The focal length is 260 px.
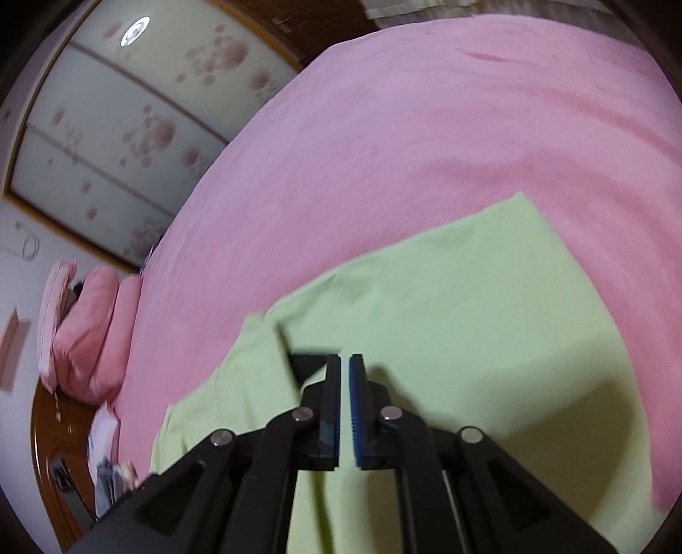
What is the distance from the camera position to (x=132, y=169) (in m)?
1.280

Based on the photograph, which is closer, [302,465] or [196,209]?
[302,465]

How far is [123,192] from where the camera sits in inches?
53.68

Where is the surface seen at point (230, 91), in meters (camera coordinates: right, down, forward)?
(-0.673, -1.283, 1.213)

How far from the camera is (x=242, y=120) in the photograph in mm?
1411

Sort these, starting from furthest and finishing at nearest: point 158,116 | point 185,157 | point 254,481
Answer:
point 185,157
point 158,116
point 254,481

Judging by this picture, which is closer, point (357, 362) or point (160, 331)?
point (357, 362)

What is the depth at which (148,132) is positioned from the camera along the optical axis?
1155 mm

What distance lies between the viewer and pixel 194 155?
144.6cm

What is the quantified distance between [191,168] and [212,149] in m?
0.207

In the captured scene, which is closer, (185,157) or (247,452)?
(247,452)

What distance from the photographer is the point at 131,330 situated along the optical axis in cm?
88.3

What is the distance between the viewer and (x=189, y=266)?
0.523m

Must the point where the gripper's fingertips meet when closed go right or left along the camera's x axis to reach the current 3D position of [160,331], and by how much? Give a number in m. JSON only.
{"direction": "left", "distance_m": 0.418}

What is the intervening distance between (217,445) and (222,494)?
0.017m

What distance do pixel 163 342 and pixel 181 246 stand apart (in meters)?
0.337

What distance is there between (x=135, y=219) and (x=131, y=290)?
3.165 feet

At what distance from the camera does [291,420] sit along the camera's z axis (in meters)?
0.074

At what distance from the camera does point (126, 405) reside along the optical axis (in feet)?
1.990

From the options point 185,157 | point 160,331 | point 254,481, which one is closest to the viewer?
point 254,481

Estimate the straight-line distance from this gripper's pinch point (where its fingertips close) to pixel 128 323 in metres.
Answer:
1.208

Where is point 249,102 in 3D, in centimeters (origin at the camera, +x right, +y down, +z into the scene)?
(-56.9, -124.5, 133.1)

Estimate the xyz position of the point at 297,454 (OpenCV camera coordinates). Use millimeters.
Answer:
(-11, 47, 64)

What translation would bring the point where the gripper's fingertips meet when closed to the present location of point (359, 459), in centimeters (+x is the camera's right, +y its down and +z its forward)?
(0.6, 1.3, -6.5)

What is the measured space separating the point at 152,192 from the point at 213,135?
24.83 inches

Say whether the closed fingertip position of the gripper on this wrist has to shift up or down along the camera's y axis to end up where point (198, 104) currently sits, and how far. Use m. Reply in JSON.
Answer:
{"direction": "up", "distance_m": 1.234}

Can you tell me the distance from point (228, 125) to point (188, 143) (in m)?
0.306
